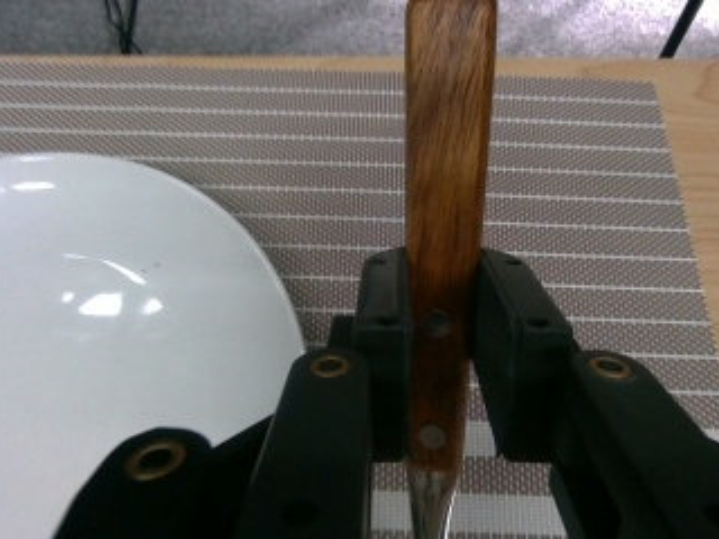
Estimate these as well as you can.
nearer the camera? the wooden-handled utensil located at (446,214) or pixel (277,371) The wooden-handled utensil located at (446,214).
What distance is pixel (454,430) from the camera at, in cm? About 9.8 cm.
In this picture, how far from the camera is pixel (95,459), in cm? About 16.3 cm.
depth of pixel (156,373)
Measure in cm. About 17.2 cm.
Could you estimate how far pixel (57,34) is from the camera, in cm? About 109.2 cm.
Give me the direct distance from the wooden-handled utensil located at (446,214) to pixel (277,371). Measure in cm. About 9.7 cm.
